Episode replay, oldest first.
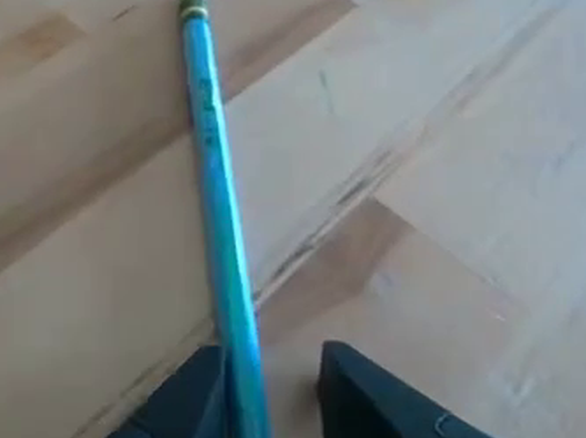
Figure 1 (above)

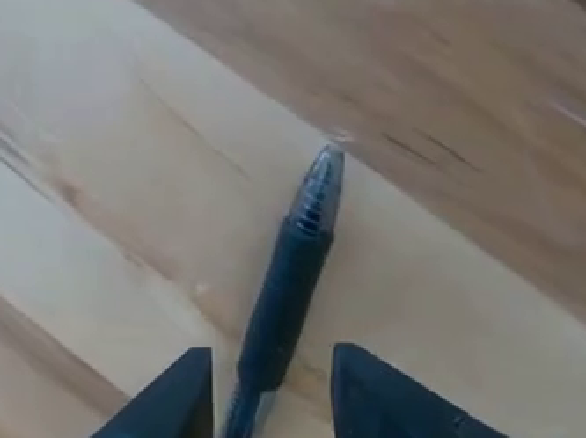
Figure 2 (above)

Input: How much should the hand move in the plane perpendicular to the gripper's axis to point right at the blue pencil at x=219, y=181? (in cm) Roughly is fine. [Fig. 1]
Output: left: 1 centimeter, then up: 3 centimeters
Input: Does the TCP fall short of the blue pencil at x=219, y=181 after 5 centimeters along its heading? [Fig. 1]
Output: no
